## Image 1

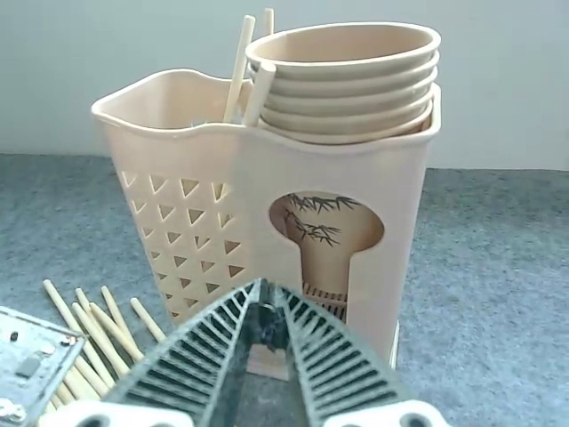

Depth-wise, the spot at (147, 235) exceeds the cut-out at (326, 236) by 3.0 centimetres.
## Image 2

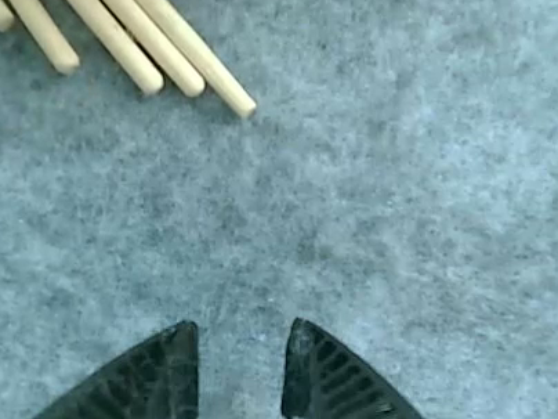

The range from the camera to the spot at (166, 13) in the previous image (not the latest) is 41.4 centimetres.
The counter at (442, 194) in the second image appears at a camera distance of 14.6 centimetres.
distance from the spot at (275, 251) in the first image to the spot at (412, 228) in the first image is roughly 6.2 centimetres
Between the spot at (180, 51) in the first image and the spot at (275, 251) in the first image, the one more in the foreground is the spot at (275, 251) in the first image.
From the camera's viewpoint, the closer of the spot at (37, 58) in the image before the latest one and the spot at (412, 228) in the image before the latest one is the spot at (412, 228) in the image before the latest one.
